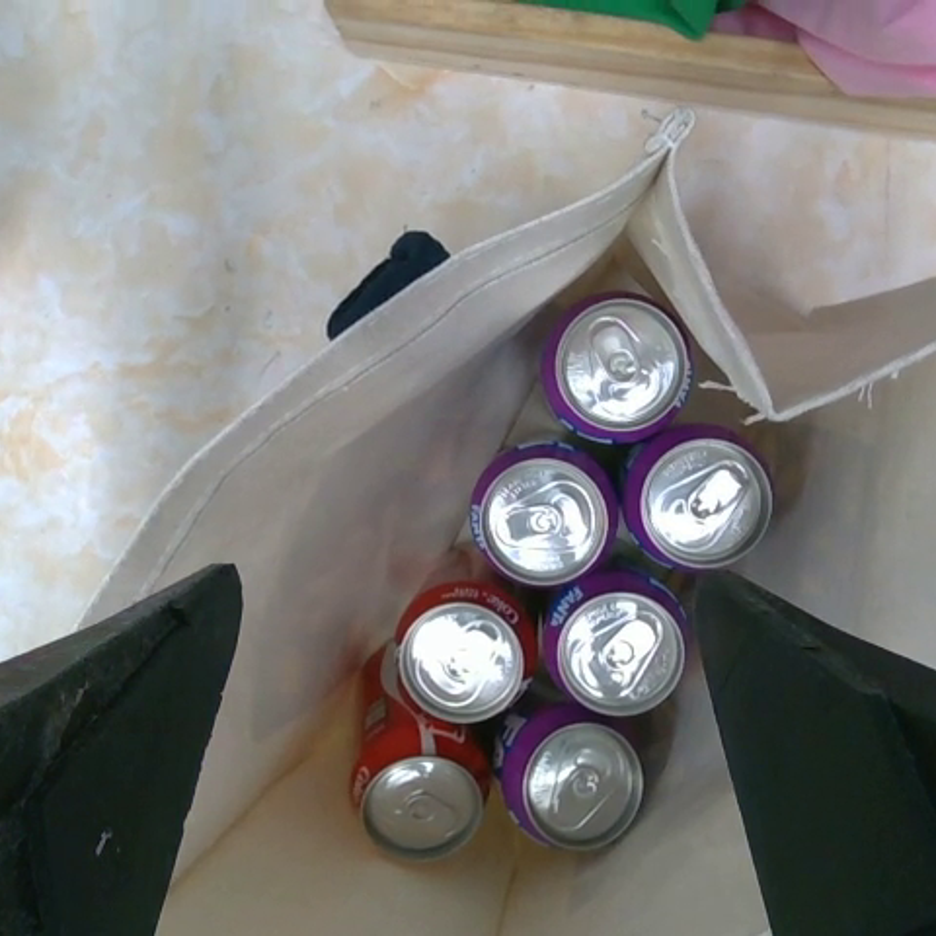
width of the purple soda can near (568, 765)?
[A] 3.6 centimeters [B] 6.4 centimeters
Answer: [B]
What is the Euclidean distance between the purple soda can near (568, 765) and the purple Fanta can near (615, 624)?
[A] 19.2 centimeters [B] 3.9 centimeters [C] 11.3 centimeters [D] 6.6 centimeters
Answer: [D]
